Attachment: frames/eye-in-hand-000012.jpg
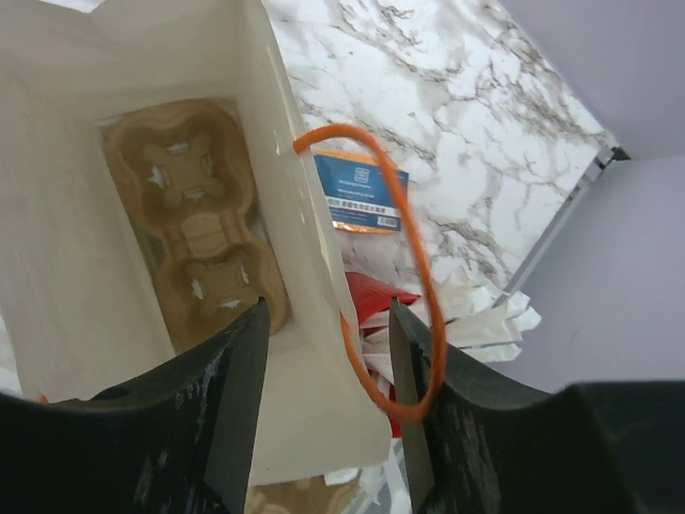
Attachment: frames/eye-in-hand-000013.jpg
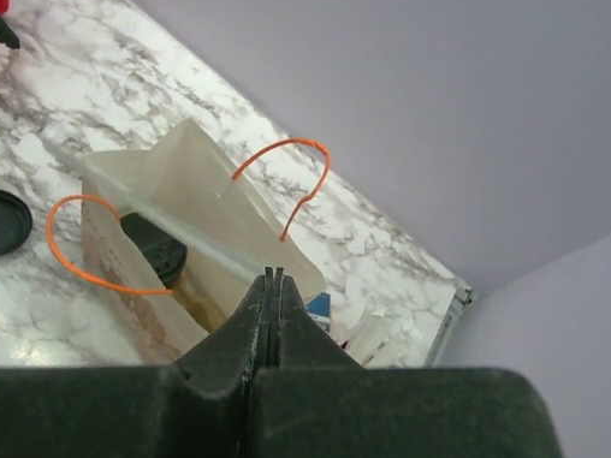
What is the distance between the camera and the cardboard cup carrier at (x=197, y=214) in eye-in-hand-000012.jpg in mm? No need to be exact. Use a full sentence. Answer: Along the camera's viewing axis, the cardboard cup carrier at (x=197, y=214) in eye-in-hand-000012.jpg is 356mm out.
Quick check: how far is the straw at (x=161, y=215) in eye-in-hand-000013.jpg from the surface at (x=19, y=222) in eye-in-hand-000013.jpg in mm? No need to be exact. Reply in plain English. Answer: Straight-line distance, the straw at (x=161, y=215) in eye-in-hand-000013.jpg to the surface at (x=19, y=222) in eye-in-hand-000013.jpg: 228mm.
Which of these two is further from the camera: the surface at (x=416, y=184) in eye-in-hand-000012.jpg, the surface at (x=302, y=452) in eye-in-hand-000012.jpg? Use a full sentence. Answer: As for the surface at (x=416, y=184) in eye-in-hand-000012.jpg and the surface at (x=302, y=452) in eye-in-hand-000012.jpg, the farther away is the surface at (x=416, y=184) in eye-in-hand-000012.jpg.
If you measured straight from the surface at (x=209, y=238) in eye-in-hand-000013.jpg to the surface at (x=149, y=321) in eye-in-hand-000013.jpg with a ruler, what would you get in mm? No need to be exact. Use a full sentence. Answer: The real-world distance between the surface at (x=209, y=238) in eye-in-hand-000013.jpg and the surface at (x=149, y=321) in eye-in-hand-000013.jpg is approximately 109mm.
